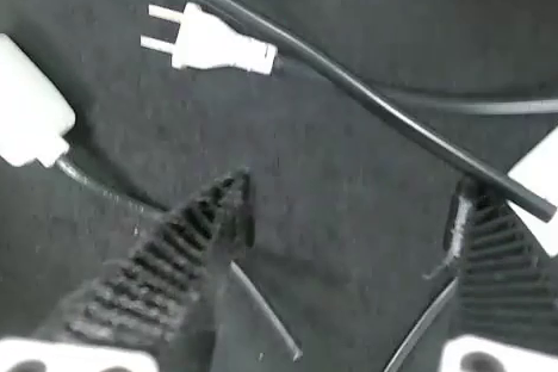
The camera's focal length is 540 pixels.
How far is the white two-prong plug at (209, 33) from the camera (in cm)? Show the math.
Actual size ≈ 2.1 cm
Opposite edges: (207, 69), (211, 14)
Size in pixels = sqrt((211 - 207)^2 + (69 - 14)^2) = 55 px
Distance from the camera = focal length * actual size / size in pixels = 540 * 2.1 / 55 = 20.6 cm
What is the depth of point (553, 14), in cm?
20.1
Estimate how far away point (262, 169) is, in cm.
22.4
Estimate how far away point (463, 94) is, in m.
0.209
